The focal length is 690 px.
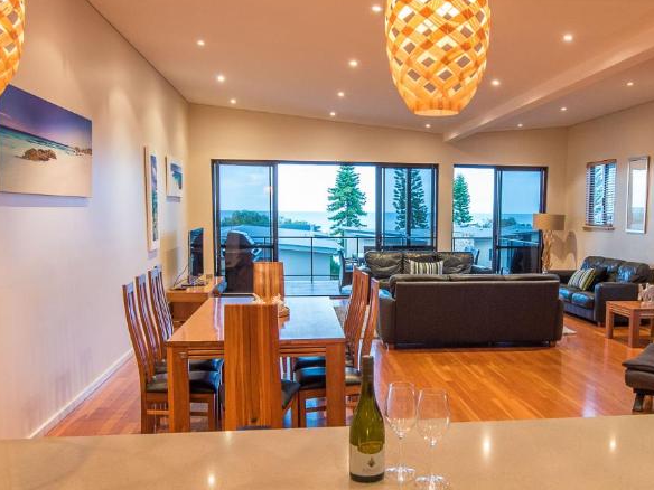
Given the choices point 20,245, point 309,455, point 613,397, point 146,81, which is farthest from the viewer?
point 146,81

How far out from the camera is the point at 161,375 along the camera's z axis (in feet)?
13.5

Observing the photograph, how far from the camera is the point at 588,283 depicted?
8959 millimetres

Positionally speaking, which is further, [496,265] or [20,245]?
[496,265]

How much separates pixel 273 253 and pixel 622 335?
5957mm

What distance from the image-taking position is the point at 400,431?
139 centimetres

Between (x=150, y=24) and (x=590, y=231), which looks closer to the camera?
(x=150, y=24)

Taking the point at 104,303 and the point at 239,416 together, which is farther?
the point at 104,303

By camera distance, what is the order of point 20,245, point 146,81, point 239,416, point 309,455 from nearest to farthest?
point 309,455
point 239,416
point 20,245
point 146,81

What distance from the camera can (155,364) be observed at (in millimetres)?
4272

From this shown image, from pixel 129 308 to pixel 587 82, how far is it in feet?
15.8

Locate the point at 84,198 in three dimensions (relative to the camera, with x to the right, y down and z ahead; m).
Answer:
(-1.79, -0.33, 5.45)

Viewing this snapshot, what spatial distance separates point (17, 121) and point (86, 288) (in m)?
1.69

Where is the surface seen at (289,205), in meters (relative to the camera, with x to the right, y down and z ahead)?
(-0.59, -0.64, 11.67)

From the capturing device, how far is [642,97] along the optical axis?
8.39m

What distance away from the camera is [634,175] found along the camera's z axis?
9026mm

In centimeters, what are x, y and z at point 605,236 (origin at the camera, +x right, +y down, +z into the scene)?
(414, -13, 990)

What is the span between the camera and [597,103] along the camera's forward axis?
29.3 ft

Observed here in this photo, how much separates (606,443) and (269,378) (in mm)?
1474

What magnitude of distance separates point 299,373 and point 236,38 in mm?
3761

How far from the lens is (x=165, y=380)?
13.0ft

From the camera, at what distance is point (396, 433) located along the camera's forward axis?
1405 millimetres

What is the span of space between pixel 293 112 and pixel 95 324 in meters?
6.14
